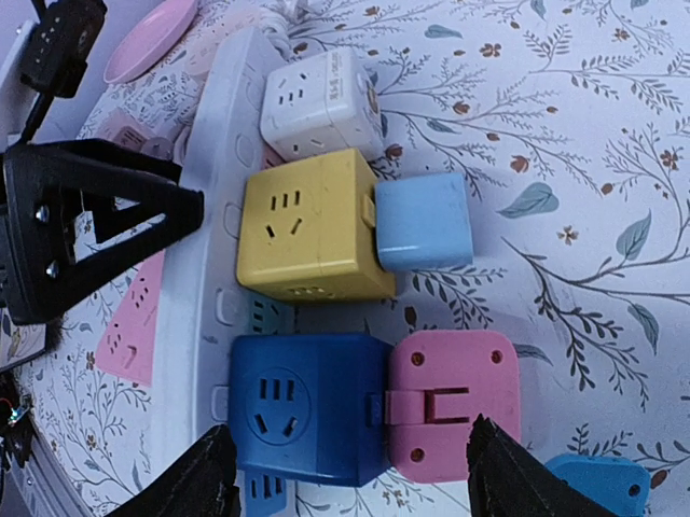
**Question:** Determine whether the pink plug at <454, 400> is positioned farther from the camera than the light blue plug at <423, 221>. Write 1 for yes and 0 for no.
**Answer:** 0

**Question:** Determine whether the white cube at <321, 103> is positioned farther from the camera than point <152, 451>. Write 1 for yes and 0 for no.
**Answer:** 1

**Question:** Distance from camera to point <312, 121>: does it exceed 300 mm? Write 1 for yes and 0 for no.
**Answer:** 0

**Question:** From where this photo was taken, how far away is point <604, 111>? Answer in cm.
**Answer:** 17.5 cm.

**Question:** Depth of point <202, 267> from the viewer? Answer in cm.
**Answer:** 14.5 cm.

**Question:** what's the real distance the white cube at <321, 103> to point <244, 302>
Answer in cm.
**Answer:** 10.7 cm.

